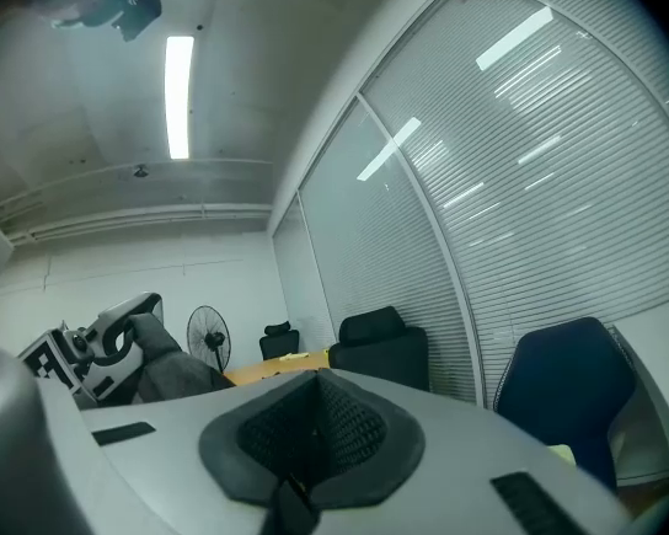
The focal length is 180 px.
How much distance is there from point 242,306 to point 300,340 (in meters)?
0.910

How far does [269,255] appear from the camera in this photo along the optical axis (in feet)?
8.874

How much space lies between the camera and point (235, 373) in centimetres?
123.2

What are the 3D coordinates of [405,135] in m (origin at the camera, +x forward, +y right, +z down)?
(0.839, 0.376, -0.689)

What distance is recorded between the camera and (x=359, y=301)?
1.268 metres

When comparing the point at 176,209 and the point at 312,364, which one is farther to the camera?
the point at 176,209

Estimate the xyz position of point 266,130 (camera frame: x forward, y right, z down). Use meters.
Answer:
(2.095, -0.889, -1.851)

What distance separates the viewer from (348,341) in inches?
38.06

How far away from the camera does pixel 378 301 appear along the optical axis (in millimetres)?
1139

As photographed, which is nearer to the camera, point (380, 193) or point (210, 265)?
point (380, 193)

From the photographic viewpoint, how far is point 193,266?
2169 millimetres

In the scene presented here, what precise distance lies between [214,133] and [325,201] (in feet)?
6.293

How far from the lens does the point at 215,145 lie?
2.000m

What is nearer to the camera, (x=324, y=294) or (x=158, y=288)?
(x=324, y=294)

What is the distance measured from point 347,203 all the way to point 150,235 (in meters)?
2.827

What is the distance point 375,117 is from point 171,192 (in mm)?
2755

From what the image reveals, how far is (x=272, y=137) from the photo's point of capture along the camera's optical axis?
2.201 m
